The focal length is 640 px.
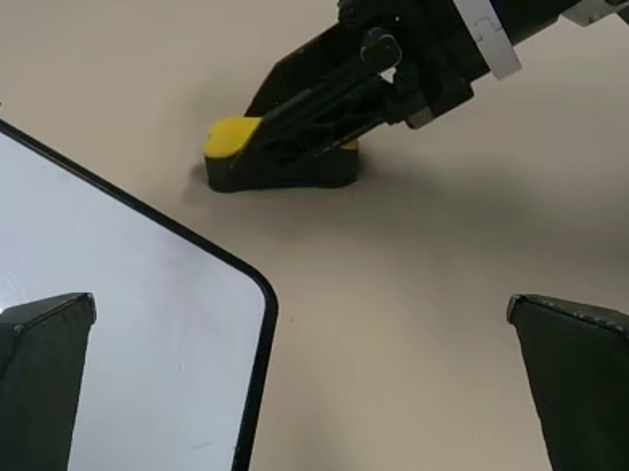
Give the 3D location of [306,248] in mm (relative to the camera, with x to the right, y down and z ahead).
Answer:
(-4, 6, 265)

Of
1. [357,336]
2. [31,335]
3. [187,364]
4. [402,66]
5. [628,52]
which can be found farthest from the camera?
[628,52]

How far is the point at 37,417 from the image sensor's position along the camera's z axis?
74mm

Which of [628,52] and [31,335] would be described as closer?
[31,335]

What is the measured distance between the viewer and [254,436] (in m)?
0.19

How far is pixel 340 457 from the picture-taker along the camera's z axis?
0.18 meters

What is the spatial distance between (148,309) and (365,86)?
13.2 centimetres

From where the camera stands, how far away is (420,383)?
0.20 meters

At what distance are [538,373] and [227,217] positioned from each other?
0.20 metres

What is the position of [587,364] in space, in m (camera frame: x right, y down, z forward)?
(0.035, 0.017, 0.085)

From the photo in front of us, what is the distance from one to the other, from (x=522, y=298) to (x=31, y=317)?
75 mm

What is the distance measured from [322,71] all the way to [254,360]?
145 millimetres

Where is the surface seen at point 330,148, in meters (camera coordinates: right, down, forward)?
(0.007, -0.039, 0.290)

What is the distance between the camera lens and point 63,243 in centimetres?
18.2

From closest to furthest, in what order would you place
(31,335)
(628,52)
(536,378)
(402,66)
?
(31,335) → (536,378) → (402,66) → (628,52)

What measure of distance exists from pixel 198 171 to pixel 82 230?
0.14 metres

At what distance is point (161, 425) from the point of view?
0.526 feet

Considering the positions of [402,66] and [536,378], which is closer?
[536,378]

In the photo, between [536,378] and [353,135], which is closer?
[536,378]

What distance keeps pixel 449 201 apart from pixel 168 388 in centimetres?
16.4

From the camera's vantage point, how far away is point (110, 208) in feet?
0.67

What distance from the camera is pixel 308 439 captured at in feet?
0.61

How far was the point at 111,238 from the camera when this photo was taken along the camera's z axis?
19.6cm
